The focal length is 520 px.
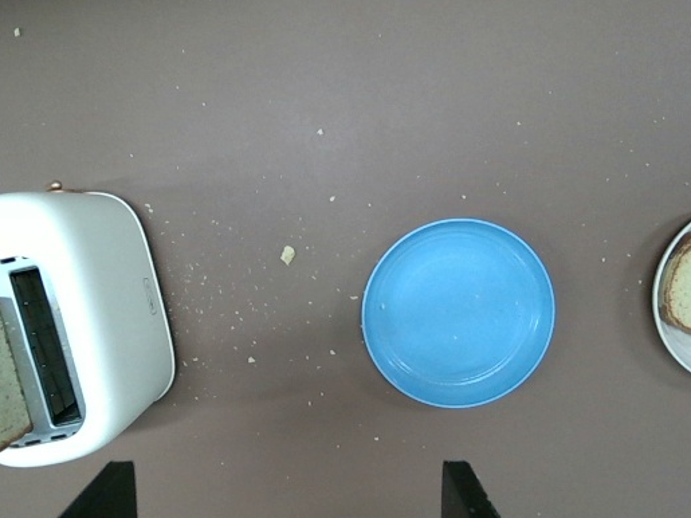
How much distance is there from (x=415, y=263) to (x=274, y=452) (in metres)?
0.262

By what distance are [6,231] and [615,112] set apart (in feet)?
1.881

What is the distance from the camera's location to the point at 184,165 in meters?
0.543

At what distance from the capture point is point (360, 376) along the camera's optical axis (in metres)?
0.565

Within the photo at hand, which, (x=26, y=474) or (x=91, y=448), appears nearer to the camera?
(x=91, y=448)

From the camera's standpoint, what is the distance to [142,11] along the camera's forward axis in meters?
0.528

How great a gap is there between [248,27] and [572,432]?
0.552m

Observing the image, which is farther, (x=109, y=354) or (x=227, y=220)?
(x=227, y=220)

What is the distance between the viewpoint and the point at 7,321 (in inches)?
15.55

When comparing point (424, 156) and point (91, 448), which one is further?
point (424, 156)

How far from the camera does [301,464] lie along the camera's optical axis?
573mm

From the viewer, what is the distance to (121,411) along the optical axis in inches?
16.41

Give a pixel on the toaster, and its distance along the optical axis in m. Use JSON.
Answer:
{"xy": [112, 309], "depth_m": 0.425}

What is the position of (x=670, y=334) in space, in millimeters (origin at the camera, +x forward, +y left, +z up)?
(552, -339, -80)

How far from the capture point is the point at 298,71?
1.760 feet

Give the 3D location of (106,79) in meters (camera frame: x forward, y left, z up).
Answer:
(0.534, 0.249, 0.186)

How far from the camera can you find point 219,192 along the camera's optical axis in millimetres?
546

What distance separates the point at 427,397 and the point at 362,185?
0.234 metres
